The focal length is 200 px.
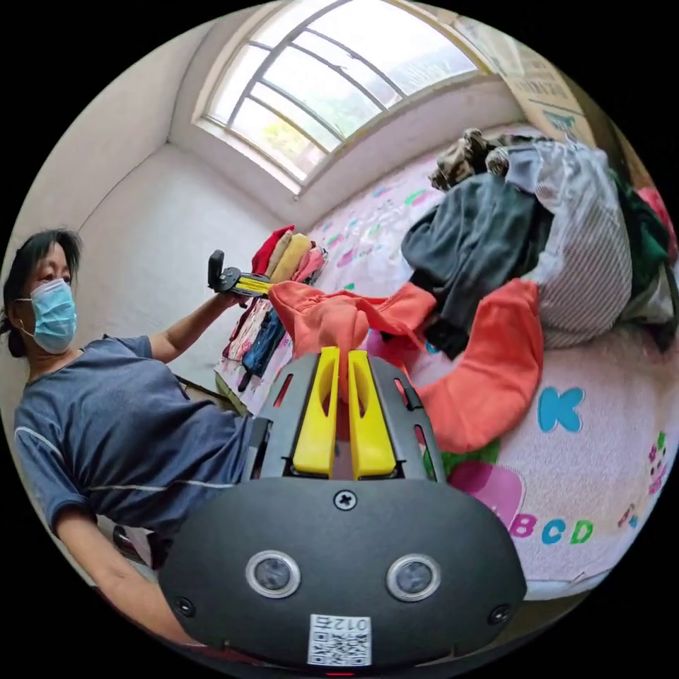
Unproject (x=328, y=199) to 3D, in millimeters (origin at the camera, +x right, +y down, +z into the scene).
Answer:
(-140, -1986, 2279)

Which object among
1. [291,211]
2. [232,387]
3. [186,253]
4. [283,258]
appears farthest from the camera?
[291,211]

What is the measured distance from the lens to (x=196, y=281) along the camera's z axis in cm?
219.4

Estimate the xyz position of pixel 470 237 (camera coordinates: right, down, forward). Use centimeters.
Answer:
(38.5, -31.6, 45.3)

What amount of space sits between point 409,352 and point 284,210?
3.250 meters

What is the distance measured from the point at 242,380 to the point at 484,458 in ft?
4.757

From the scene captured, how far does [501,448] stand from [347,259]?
1171mm

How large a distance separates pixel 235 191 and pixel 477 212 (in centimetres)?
350.4

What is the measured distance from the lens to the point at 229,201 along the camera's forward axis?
2.325m

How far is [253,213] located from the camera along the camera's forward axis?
2612 millimetres

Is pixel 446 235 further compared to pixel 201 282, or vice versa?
pixel 201 282

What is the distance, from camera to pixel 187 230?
2005mm

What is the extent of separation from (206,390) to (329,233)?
2.525 metres

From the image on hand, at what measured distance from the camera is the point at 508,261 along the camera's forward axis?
333mm

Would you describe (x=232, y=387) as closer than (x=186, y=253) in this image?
Yes

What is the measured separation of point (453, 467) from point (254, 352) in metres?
1.292

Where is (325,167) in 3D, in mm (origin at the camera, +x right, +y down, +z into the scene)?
(-167, -2141, 1822)

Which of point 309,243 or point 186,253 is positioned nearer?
point 309,243

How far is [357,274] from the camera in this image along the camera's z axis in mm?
978

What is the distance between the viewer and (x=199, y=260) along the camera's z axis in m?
2.194

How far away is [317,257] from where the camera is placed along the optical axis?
1.304m

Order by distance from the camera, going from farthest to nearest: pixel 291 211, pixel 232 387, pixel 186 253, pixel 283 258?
pixel 291 211 > pixel 186 253 > pixel 232 387 > pixel 283 258

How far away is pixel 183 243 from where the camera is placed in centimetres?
200.6
